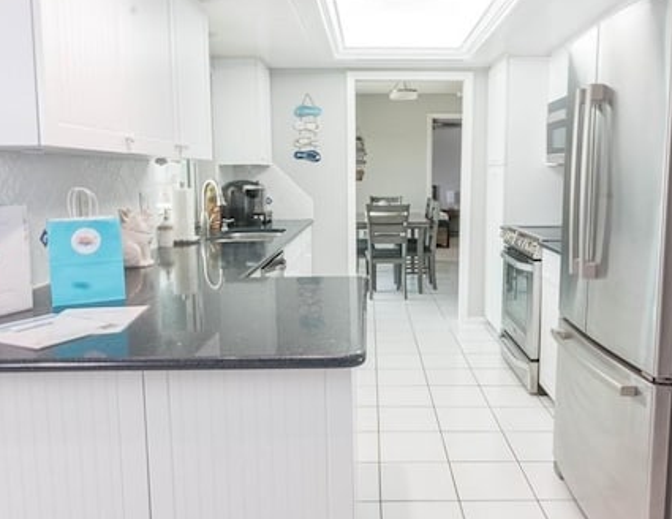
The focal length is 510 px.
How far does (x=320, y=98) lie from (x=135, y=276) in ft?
8.97

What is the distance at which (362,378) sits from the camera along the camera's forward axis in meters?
3.18

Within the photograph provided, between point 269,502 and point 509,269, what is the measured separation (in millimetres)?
2605

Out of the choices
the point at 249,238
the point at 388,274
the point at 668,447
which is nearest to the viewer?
the point at 668,447

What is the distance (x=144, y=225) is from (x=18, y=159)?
1.95 ft

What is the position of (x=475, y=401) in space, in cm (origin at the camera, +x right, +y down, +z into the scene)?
(77, 78, 290)

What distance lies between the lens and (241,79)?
3.77 m

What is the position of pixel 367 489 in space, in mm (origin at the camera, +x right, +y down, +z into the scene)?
(124, 916, 2103)

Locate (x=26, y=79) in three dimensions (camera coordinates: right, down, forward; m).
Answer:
(-0.79, -0.46, 1.24)

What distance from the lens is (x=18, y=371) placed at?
43.3 inches

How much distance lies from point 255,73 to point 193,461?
10.4ft

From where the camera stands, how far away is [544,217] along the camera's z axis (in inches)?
151

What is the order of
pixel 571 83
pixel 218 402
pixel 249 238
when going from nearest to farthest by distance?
pixel 218 402 < pixel 571 83 < pixel 249 238

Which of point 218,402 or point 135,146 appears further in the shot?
point 135,146

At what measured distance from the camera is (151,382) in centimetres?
123

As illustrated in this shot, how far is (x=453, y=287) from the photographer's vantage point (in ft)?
18.8

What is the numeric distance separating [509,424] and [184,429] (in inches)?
75.1

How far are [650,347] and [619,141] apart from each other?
62 centimetres

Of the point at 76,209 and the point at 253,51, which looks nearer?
the point at 76,209

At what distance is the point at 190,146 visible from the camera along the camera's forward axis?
239 centimetres

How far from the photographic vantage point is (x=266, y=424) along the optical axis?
4.09 feet

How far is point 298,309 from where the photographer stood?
4.92 ft

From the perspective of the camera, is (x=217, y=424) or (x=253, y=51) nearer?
(x=217, y=424)
